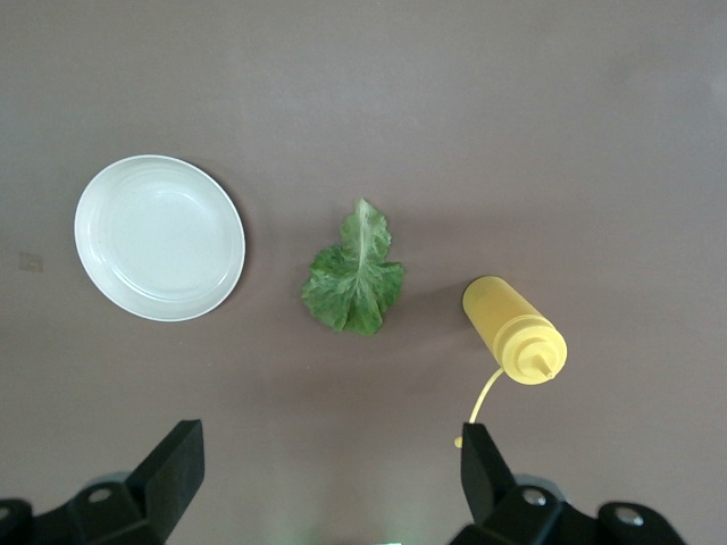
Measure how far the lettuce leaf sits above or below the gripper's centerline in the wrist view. 0.1 centimetres up.
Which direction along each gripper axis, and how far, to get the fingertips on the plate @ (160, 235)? 23.4 centimetres left; 6.4 centimetres up; 37.7 centimetres forward.
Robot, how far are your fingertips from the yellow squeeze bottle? 28.4 centimetres.
